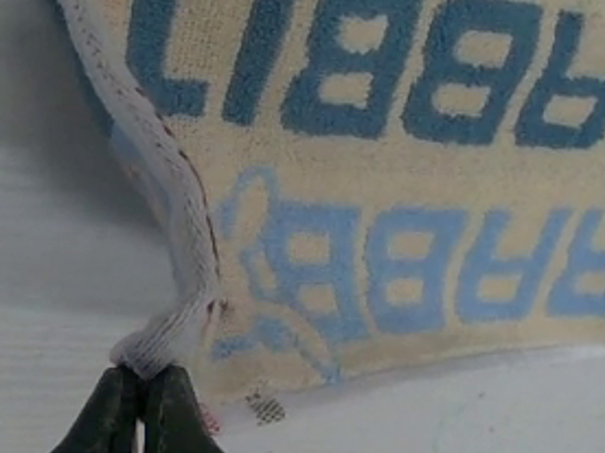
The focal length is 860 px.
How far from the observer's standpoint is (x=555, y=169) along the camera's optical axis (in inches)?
10.70

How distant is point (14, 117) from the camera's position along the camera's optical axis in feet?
0.619

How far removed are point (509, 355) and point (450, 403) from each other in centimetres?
2.7

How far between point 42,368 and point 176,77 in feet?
0.283

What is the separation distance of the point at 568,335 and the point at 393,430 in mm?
73

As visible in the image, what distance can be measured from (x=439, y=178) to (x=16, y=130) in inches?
4.76

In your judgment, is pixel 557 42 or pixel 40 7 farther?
pixel 557 42

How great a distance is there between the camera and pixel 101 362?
0.757 ft

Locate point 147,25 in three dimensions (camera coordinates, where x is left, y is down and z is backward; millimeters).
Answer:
(35, -46, -191)

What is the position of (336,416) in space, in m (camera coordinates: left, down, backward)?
(-0.011, 0.063, -0.284)

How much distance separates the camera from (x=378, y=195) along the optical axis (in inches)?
9.55

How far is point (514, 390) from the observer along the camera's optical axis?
1.052 feet

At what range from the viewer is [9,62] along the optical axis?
18.3 cm

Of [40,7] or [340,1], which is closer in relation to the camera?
[40,7]

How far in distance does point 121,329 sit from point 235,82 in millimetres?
74

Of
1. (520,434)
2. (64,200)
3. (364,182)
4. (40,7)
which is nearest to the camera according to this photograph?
(40,7)

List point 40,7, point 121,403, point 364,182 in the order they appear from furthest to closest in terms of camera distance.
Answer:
1. point 364,182
2. point 40,7
3. point 121,403

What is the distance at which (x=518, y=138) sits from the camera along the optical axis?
259mm

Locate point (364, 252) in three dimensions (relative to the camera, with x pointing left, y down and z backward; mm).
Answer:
(-17, 8, -250)

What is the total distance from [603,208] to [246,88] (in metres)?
0.141

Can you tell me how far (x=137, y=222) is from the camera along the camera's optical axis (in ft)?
0.709

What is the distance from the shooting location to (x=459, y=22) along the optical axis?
228mm

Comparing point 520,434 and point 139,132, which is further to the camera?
point 520,434
